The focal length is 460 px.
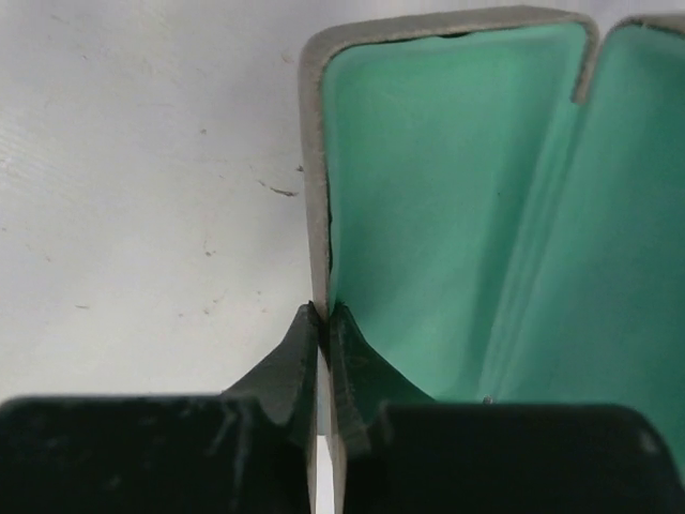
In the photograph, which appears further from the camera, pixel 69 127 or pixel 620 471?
pixel 69 127

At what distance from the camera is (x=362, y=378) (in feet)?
0.28

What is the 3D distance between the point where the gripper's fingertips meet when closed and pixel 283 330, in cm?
18.2

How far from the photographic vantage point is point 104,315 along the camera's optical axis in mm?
250

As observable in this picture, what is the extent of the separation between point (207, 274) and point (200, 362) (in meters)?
0.07

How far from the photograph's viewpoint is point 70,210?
21.4 cm

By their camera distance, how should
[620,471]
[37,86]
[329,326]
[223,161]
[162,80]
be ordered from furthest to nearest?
[223,161] → [162,80] → [37,86] → [329,326] → [620,471]

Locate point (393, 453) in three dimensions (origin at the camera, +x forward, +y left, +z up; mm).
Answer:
(31, -3, -13)

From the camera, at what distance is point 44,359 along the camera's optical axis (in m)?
0.25

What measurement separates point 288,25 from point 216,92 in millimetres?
48

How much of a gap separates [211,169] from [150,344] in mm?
117

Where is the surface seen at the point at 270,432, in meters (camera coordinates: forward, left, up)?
(0.040, 0.007, -0.015)

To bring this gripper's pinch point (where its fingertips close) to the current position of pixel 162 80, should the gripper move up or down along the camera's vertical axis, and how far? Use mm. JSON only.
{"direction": "up", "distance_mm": 98}

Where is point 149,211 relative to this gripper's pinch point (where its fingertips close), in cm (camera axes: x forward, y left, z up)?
(8.4, 9.2, 4.1)

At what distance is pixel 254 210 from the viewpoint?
26.3 cm

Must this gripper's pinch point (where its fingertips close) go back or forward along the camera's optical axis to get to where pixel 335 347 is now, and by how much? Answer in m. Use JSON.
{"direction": "back", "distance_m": 0.045}

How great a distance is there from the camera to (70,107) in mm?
192

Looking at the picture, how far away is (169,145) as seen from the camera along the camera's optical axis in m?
0.22

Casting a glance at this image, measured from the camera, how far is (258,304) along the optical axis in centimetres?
30.1

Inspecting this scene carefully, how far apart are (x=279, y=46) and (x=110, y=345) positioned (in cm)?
19.2

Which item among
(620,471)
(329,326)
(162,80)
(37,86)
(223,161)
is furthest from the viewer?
(223,161)

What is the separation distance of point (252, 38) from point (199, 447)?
0.728 feet

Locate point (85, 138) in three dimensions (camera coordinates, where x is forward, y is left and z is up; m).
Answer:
(0.201, 0.117, 0.054)

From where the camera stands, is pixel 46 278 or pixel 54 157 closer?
pixel 54 157

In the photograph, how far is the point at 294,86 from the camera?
237 millimetres

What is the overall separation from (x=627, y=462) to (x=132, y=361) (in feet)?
0.96

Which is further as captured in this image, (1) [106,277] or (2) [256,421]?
(1) [106,277]
